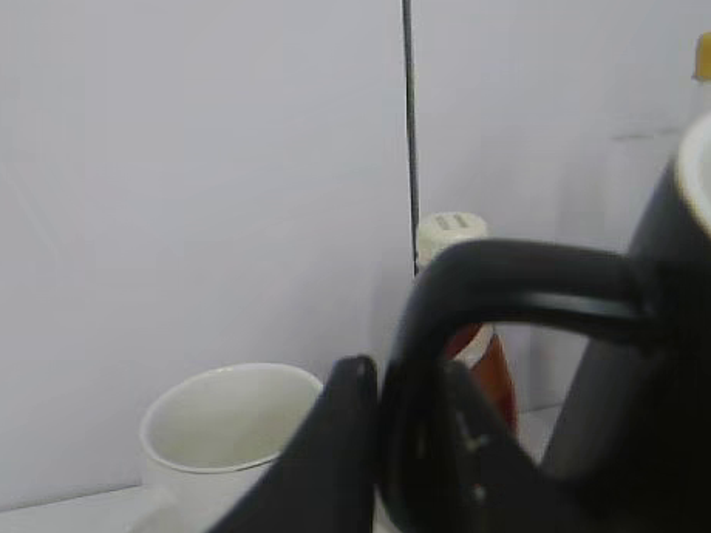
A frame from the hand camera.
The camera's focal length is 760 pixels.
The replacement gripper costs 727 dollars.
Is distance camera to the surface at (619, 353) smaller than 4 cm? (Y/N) N
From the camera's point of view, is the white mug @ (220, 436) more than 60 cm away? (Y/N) N
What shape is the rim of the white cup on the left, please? Round
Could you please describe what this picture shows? A dark mug with a curved handle and dark gripper fingers are in the foreground, with a white cup and a red bottle with a white cap behind them against a pale wall.
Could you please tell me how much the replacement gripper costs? The replacement gripper costs 727 dollars.
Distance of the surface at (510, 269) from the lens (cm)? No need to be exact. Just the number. 9
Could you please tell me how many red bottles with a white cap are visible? Just one
